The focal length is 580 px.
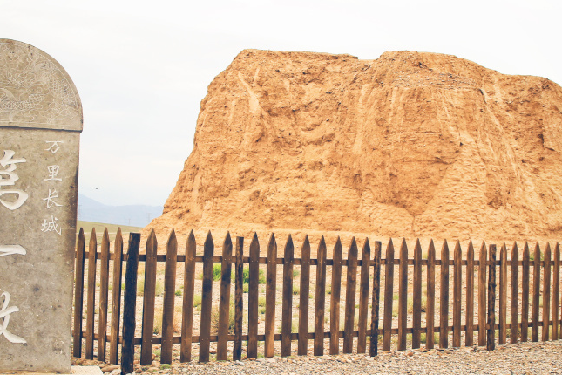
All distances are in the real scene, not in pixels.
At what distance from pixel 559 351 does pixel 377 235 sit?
10895mm

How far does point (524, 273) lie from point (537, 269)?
0.58 feet

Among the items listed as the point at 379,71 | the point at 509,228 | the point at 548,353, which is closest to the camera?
the point at 548,353

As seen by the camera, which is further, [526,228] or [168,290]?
[526,228]

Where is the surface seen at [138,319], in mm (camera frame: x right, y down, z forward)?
(-2458, 2273, 9849)

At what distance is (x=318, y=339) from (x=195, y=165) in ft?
57.1

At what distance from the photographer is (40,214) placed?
4057mm

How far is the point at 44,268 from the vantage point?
4.05 m

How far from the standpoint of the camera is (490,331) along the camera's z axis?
7.50 metres

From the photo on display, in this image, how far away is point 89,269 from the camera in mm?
6274

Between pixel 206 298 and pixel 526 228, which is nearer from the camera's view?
pixel 206 298

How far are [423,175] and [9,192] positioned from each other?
16.0m

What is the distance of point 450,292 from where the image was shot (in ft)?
47.1

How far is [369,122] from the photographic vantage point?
806 inches

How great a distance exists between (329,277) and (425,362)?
9.11 meters

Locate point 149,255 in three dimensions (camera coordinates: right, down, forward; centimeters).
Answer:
(-134, 69, 588)

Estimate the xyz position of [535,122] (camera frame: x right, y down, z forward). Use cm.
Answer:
(939, -238, 2149)

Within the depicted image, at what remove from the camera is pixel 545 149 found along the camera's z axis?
69.2 feet

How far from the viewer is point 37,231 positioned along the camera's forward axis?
4.05 meters

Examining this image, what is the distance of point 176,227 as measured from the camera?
2250cm

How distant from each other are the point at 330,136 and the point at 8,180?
18519 millimetres

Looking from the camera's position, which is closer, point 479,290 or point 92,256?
point 92,256

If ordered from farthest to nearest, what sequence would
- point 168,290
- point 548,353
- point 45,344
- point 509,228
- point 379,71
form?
point 379,71
point 509,228
point 548,353
point 168,290
point 45,344
